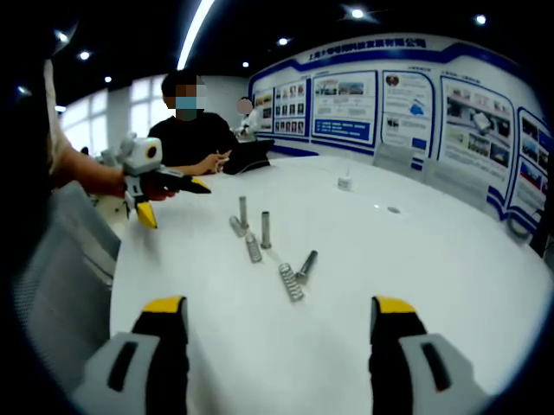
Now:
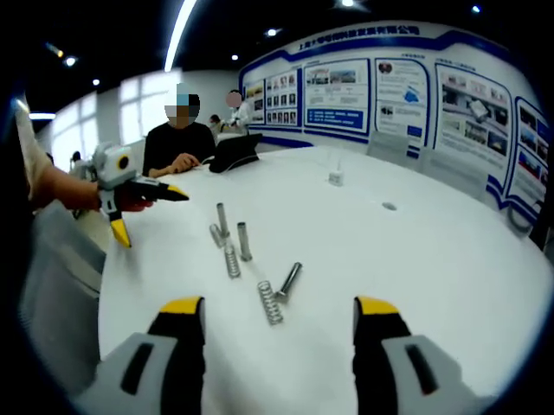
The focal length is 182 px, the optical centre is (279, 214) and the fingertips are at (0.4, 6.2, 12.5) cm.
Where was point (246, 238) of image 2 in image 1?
[268, 227]
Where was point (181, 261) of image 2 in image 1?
[202, 247]
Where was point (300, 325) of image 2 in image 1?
[317, 307]
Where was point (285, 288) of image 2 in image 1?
[304, 270]
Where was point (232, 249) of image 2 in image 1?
[253, 238]
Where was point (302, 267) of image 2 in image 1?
[318, 255]
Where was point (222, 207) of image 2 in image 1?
[244, 201]
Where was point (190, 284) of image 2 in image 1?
[211, 267]
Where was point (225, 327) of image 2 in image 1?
[246, 306]
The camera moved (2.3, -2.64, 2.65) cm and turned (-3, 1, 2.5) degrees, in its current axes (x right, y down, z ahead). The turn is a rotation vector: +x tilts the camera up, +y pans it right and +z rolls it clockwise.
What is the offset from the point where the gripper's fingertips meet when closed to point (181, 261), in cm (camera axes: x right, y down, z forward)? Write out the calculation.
In image 1: (202, 247)
Lens distortion: too large to triangulate
Depth by eye ≈ 23.6 cm
Right of the camera ≈ -14.7 cm
Down from the camera ≈ 7.1 cm
From the fingertips = (right, down, depth) − fingertips = (-14.7, 7.1, 23.6) − (0.4, 6.2, 12.5) = (-15.1, 0.9, 11.1) cm
If I closed now, would that point be between the fingertips? no
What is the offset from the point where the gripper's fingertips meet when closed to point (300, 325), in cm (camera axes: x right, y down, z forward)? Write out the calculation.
In image 1: (317, 307)
Lens distortion: too large to triangulate
Depth by eye ≈ 15.9 cm
Right of the camera ≈ 2.1 cm
Down from the camera ≈ 11.3 cm
From the fingertips = (right, down, depth) − fingertips = (2.1, 11.3, 15.9) − (0.4, 6.2, 12.5) = (1.7, 5.1, 3.4) cm
If I closed now, would that point be between the fingertips? no
